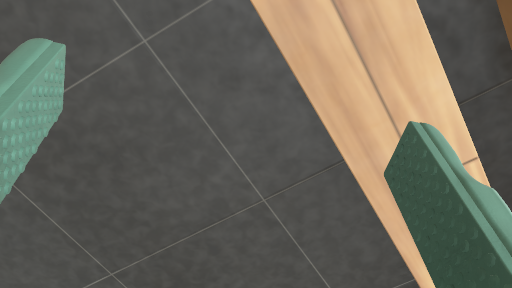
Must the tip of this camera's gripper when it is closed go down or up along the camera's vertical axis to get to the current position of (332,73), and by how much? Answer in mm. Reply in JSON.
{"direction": "up", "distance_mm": 60}

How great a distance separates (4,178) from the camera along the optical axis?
0.103m

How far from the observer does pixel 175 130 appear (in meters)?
1.313

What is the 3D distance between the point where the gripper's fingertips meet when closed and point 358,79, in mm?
342

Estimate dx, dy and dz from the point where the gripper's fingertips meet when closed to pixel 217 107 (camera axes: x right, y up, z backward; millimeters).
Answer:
(-100, 91, -1135)

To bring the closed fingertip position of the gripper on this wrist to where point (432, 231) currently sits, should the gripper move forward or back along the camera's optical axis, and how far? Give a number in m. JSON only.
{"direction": "back", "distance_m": 0.023}

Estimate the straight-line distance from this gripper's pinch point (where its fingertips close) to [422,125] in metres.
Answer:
0.057

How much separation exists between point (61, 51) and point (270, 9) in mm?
319

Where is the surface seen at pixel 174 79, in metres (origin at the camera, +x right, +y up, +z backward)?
(-0.214, 0.169, -1.233)

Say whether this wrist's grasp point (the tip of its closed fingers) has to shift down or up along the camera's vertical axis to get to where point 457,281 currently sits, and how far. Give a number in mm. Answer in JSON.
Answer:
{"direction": "down", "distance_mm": 41}

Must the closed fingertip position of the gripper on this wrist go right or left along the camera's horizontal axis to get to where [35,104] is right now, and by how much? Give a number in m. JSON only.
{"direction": "left", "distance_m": 0.048}

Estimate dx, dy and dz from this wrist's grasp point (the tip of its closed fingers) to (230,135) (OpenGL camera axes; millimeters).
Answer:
(-67, 15, -1184)

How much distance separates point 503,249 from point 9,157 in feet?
0.357

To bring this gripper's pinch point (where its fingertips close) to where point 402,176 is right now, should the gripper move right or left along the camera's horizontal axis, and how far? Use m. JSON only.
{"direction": "right", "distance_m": 0.050}

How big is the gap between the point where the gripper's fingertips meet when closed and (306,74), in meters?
0.325

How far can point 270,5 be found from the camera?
0.424 m

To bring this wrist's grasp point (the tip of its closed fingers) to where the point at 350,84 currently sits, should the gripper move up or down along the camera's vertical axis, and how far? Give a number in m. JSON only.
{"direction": "up", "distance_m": 0.051}

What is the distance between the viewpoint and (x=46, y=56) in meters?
0.122

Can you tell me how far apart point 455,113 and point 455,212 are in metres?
0.411

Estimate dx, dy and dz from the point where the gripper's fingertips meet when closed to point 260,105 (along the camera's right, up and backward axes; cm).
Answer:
(1.7, 9.6, -113.8)
